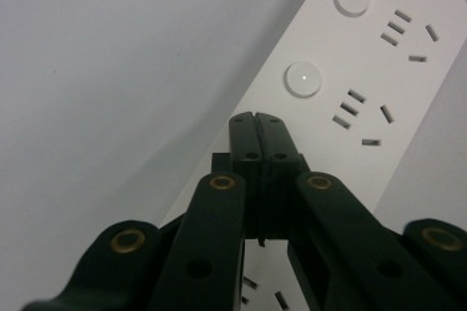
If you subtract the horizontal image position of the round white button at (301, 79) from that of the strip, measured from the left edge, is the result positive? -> yes
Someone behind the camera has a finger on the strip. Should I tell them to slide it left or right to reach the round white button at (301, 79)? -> left
